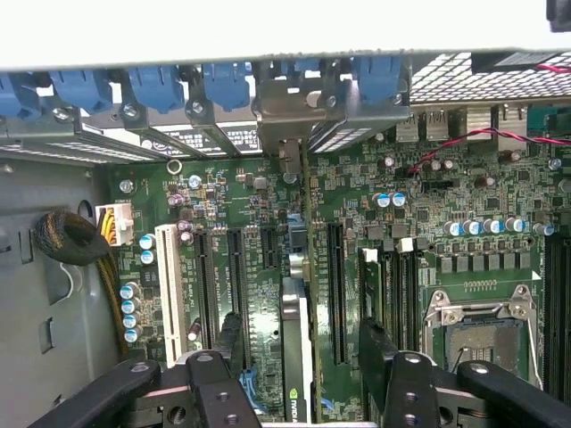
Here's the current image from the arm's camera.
Distance of the green motherboard at pixel x=250, y=192 from the lens (mm)? 218
I'm trying to figure out if the point at x=77, y=96 or the point at x=236, y=61 is closer to the camera. Which? point at x=236, y=61
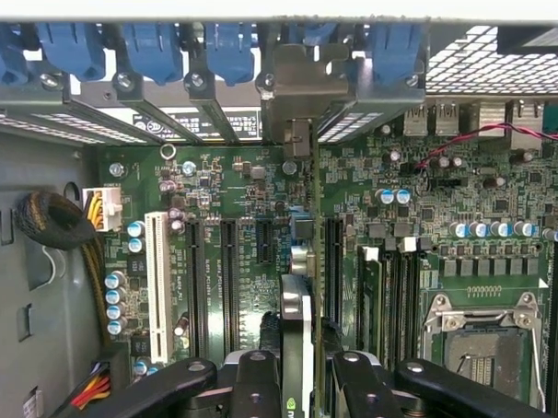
Distance of the gpu at pixel x=296, y=314 from the lens (mm)? 130
I'm trying to figure out if the blue retaining clips at pixel x=229, y=47 or the point at x=76, y=254 is closer to the camera. Which? blue retaining clips at pixel x=229, y=47
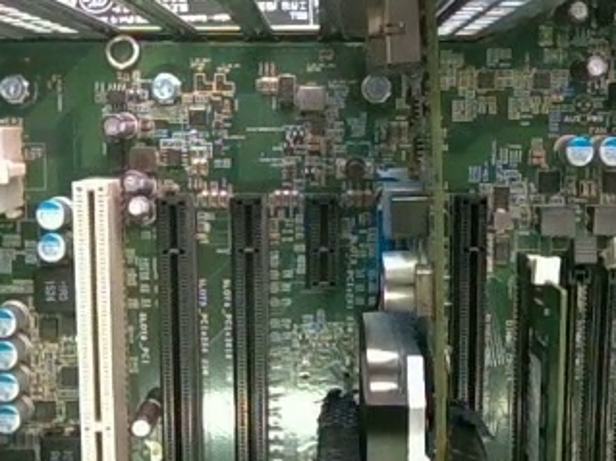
Distance of the point at x=250, y=56 from the lens (mm)? 211
I'm trying to figure out if the motherboard at pixel x=263, y=103 or the gpu at pixel x=392, y=392 is closer to the camera. Which? gpu
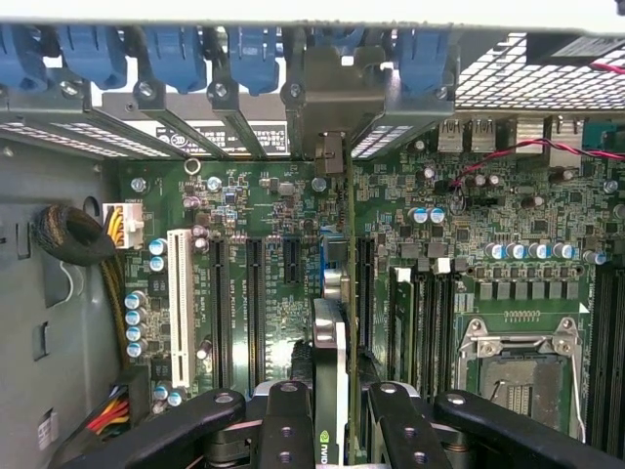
Distance of the CPU socket at pixel x=518, y=371 from the lens (mm)? 228
I'm trying to figure out if the gpu at pixel x=330, y=343 or the point at x=284, y=223 is closer to the camera. Which? gpu at pixel x=330, y=343
